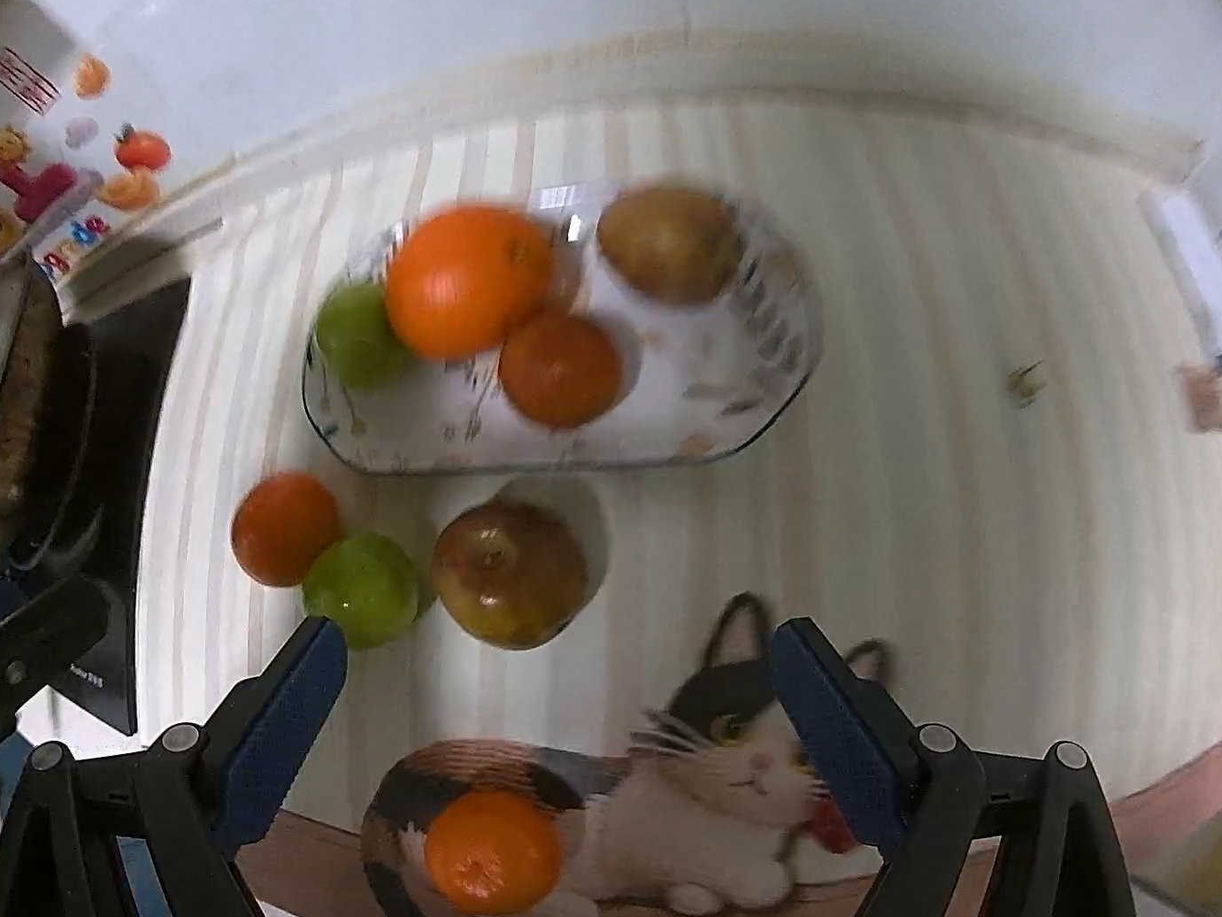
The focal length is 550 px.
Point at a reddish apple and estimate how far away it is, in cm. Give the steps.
Pixel: (509, 574)
Endpoints: (457, 518), (565, 626)
Size in the image = √((565 - 457)² + (626 - 518)²) = 153 px
Physical size ≈ 6.3 cm
Depth = focal length · physical size / size in the image = 550 · 6.3 / 153 = 22.6 cm
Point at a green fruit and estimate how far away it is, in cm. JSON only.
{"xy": [361, 589], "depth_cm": 23.3}
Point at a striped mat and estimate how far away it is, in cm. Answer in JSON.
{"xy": [958, 443], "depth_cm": 22.5}
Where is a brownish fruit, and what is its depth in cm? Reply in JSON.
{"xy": [671, 244], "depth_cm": 21.9}
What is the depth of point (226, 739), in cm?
6.6
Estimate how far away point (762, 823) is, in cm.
20.7
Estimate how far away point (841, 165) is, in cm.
27.6
